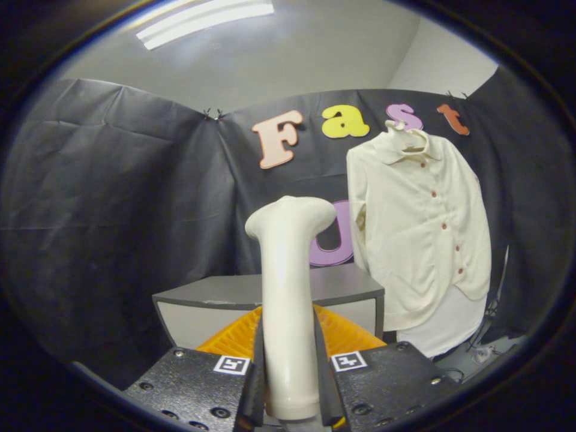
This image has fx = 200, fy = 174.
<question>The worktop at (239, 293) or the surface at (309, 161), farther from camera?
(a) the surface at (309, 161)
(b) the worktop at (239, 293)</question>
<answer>a</answer>
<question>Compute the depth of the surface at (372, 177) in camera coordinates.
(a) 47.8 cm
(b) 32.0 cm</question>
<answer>a</answer>
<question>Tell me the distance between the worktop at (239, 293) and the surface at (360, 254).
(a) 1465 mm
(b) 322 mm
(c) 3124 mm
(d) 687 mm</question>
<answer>b</answer>
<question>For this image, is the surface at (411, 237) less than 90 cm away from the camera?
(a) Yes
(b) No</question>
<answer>a</answer>
